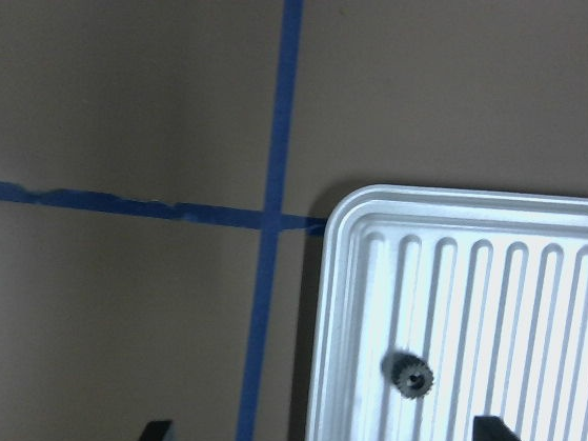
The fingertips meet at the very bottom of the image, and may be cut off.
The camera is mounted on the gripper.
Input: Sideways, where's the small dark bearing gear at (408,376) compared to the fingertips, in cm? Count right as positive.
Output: 5.5
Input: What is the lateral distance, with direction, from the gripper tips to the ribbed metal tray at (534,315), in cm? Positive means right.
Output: 12.8
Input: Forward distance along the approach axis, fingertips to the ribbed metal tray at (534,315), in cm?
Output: 11.6
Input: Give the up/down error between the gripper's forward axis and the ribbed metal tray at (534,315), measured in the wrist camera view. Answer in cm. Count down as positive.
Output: -1.0
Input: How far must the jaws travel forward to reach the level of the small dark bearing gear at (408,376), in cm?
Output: 10.1
